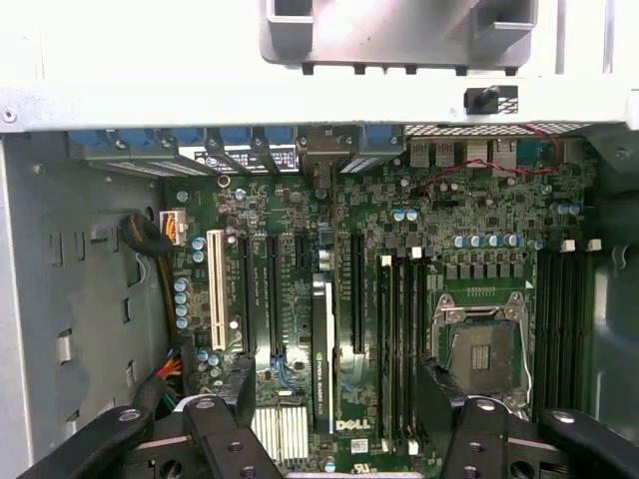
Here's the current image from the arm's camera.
### Okay, the spot at x=74, y=393 versus the CPU socket located at x=486, y=344: which one's closer to the camera? Reply in plain English.
Should be the spot at x=74, y=393.

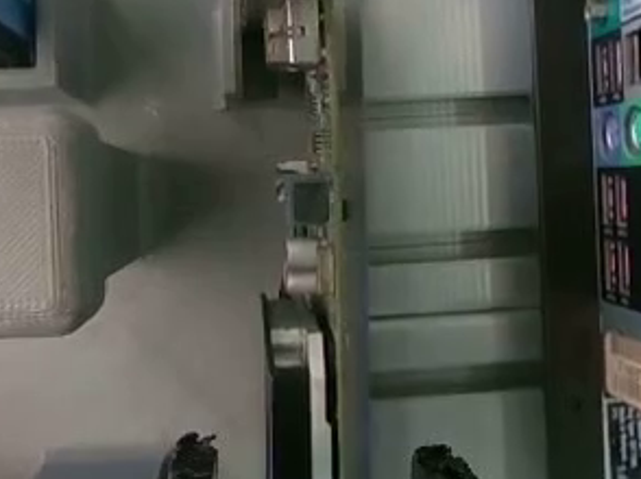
### Okay, the spot at x=615, y=220 versus the spot at x=332, y=162: which one's closer to the camera? Reply in plain English.
Should be the spot at x=332, y=162.

